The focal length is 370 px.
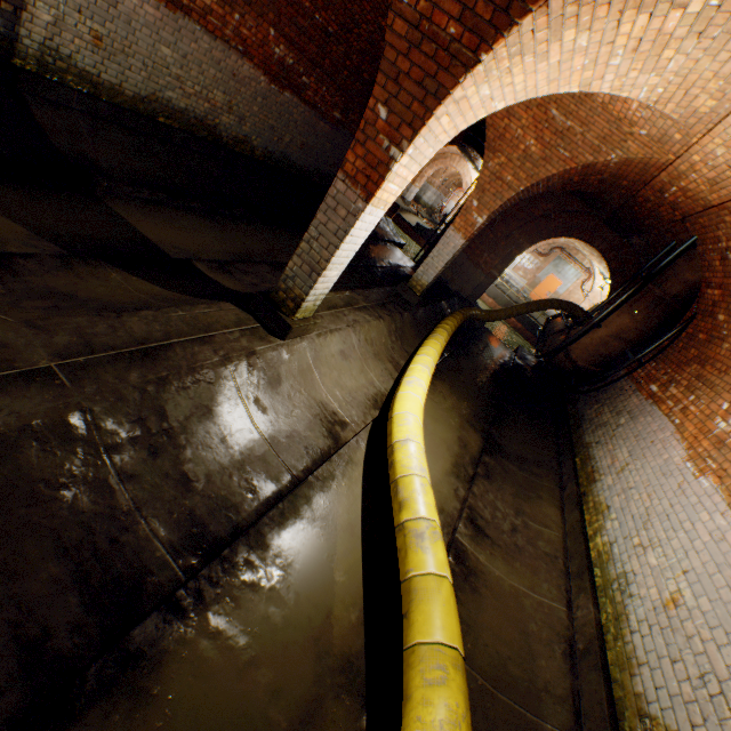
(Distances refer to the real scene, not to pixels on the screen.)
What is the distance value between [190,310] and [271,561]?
2515 millimetres

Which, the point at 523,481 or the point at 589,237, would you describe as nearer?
the point at 523,481

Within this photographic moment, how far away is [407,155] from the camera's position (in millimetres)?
3396

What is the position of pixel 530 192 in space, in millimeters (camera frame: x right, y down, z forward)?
(3426, -3591, 7586)

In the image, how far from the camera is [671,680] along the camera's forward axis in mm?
2830

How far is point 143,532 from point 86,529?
0.32m

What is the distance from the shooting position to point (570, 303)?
523 inches

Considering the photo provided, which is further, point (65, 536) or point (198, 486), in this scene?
point (198, 486)

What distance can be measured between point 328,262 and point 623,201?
7614 mm

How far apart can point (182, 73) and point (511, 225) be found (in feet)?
31.6

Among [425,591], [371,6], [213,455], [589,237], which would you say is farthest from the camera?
[589,237]

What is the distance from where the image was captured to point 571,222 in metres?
11.0

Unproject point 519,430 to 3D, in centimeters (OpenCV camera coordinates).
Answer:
(331, 139, 788)

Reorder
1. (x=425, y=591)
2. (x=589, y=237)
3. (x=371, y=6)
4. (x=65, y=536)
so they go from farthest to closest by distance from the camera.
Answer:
(x=589, y=237) > (x=371, y=6) > (x=425, y=591) > (x=65, y=536)

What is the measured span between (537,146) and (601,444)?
543cm

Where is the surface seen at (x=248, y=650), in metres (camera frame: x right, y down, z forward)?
(-0.77, 1.88, 2.41)

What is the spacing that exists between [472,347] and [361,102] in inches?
293

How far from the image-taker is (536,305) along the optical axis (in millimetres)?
13086

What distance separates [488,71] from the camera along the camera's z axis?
290cm

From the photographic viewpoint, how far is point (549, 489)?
19.9 ft

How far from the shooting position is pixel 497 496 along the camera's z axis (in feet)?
17.8

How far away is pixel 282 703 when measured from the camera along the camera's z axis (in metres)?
2.33

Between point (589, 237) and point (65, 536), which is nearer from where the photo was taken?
point (65, 536)
